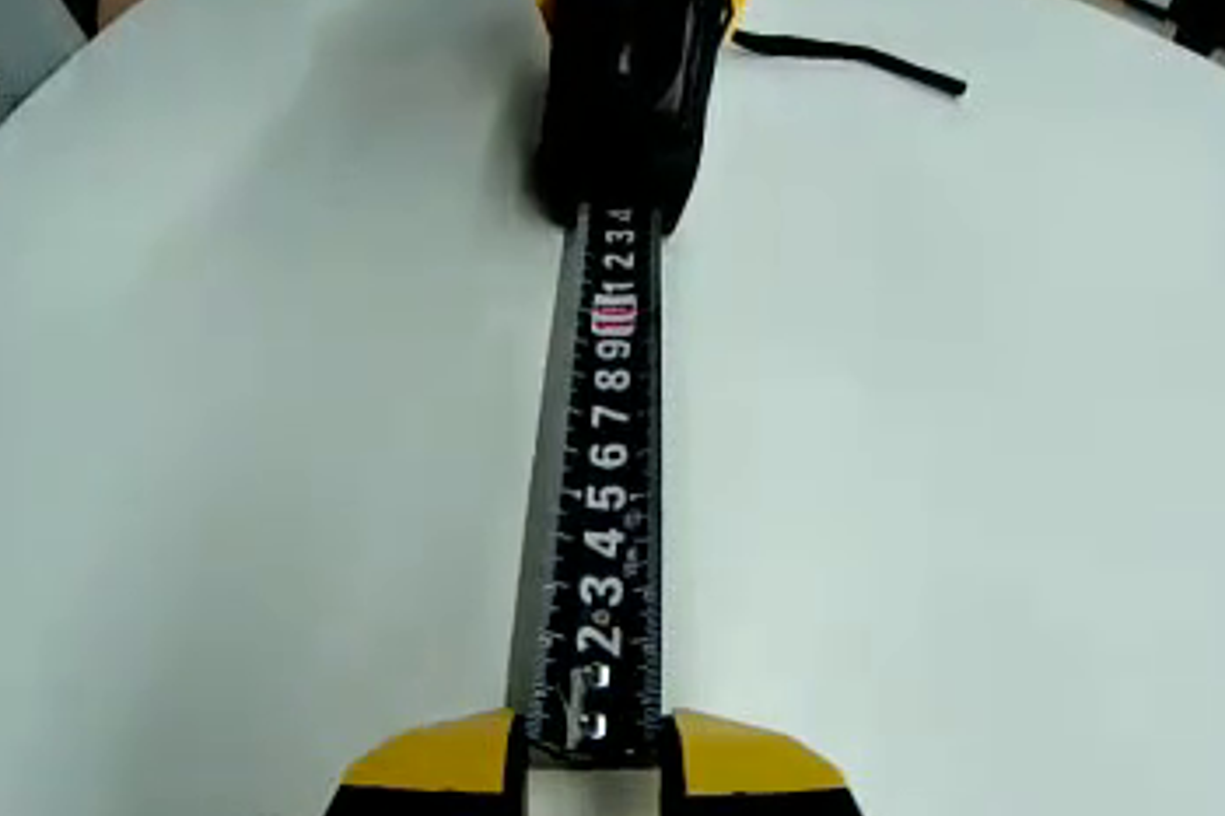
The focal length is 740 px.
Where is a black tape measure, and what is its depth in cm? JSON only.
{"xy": [596, 684], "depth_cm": 12.3}
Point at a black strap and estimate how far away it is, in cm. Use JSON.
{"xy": [750, 43], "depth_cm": 29.6}
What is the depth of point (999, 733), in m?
0.127
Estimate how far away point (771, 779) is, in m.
0.081
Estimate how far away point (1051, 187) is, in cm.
26.3
